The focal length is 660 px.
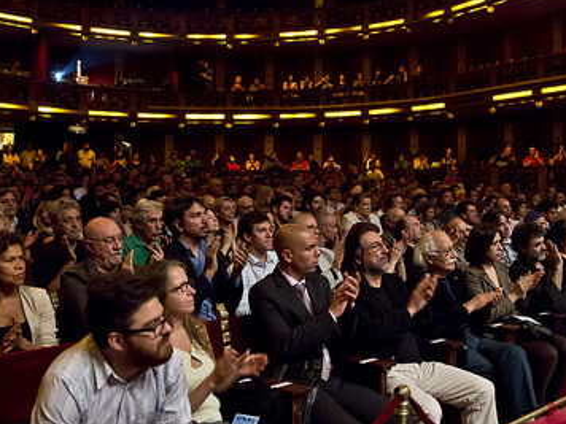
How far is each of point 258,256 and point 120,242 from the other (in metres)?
0.87

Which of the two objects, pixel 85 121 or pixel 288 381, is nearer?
pixel 288 381

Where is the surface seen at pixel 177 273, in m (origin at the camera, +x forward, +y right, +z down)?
(2.44, -0.38, 0.22)

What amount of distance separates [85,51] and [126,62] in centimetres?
126

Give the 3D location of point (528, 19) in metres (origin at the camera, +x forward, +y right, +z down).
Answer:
(16.58, 6.39, -5.00)

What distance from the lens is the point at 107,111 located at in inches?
736

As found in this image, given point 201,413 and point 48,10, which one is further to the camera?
point 48,10

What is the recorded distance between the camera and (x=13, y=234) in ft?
10.2

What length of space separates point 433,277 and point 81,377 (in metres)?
1.95

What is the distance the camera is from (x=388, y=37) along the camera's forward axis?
18758 mm

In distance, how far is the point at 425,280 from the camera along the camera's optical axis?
3295mm

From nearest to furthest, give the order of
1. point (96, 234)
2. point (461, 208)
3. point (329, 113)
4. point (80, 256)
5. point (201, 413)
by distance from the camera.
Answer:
point (201, 413)
point (96, 234)
point (80, 256)
point (461, 208)
point (329, 113)

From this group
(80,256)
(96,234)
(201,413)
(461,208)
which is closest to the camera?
(201,413)

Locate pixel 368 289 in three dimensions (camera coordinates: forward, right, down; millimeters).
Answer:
(3329, 429, 389)

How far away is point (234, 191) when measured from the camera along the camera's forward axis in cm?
1052

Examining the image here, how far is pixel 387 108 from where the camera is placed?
17835 millimetres

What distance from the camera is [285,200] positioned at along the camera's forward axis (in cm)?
622

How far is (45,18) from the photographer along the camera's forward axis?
709 inches

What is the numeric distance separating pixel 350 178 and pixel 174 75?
7785 millimetres

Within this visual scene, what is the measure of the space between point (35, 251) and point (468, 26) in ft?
50.6

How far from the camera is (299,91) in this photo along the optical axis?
753 inches

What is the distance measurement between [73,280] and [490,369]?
7.35ft
